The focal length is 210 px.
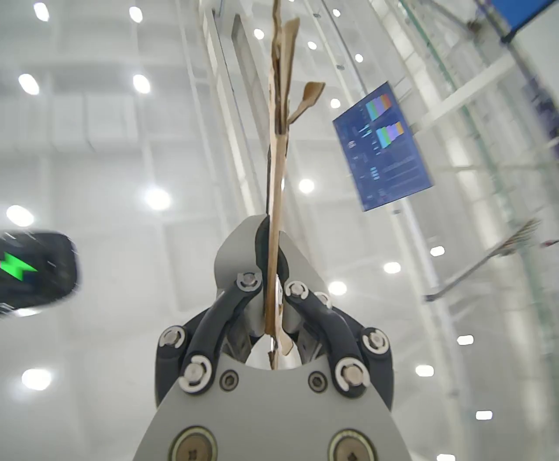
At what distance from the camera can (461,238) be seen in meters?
4.203

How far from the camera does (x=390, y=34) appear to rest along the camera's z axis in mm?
4296

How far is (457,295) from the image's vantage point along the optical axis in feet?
13.630

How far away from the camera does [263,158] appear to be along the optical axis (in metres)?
5.428

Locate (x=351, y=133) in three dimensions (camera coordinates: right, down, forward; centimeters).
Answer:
(134.8, -173.9, 348.7)

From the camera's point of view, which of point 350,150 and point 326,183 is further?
point 326,183

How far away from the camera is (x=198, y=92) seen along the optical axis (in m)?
5.173

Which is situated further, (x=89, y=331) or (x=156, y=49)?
(x=156, y=49)

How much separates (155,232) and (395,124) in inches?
187.97

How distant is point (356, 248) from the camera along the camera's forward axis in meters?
4.802

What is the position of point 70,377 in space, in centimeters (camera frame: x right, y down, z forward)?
(-359.3, 252.9, 338.1)

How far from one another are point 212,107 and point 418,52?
474.2 centimetres

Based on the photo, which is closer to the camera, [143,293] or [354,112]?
[354,112]

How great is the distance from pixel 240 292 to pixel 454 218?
575.1 centimetres

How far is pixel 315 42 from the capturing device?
5.086 m

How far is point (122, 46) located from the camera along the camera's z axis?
174.80 inches

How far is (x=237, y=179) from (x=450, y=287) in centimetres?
482.1
